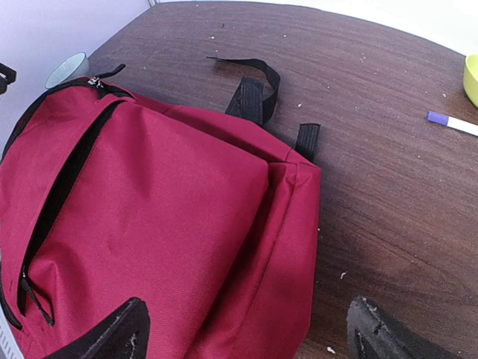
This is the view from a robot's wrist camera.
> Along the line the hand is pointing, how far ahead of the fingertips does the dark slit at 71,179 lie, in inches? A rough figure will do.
I'd say 4 in.
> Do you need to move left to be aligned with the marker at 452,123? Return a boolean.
false
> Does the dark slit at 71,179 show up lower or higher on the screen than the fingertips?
The dark slit at 71,179 is higher in the image.
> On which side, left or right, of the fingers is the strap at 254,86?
The answer is right.
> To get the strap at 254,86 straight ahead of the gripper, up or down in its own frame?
Move the gripper up.
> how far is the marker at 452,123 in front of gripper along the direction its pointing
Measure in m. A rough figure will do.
0.19 m along the approach axis.
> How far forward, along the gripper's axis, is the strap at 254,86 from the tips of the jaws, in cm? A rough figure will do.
Still 22 cm.
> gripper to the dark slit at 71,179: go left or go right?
Should be left.
